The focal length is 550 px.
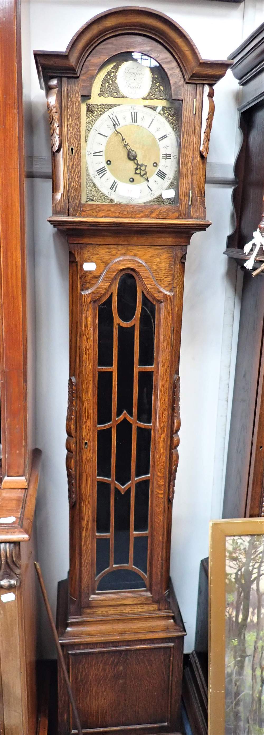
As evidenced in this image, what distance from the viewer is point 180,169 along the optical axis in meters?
1.46

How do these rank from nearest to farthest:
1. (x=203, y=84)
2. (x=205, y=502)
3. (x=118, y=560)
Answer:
(x=203, y=84)
(x=118, y=560)
(x=205, y=502)

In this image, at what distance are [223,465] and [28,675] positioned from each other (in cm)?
95

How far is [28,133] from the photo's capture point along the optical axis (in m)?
1.60

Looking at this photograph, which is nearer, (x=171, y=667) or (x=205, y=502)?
(x=171, y=667)

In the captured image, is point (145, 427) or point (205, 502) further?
point (205, 502)

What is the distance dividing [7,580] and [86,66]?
4.17ft

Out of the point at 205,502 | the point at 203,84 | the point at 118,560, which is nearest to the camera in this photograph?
the point at 203,84

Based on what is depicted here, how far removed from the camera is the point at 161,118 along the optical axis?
144 centimetres

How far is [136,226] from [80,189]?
174 mm

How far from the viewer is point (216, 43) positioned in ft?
5.67

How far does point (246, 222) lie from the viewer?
1727 mm

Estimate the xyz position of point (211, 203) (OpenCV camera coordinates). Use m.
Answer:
(0.27, -0.55, 1.83)

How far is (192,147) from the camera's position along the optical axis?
1.45 metres

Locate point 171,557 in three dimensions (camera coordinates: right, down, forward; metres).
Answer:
(0.15, 0.73, 2.10)

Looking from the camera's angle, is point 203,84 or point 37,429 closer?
point 203,84

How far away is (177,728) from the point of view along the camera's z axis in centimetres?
180

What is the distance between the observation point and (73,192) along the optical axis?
144 centimetres

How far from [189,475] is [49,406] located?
22.9 inches

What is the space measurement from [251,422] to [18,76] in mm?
1165

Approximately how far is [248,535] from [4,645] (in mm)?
745

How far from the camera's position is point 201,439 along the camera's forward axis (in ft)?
6.65

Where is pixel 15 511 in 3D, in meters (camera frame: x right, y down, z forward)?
(-0.29, 0.35, 1.35)
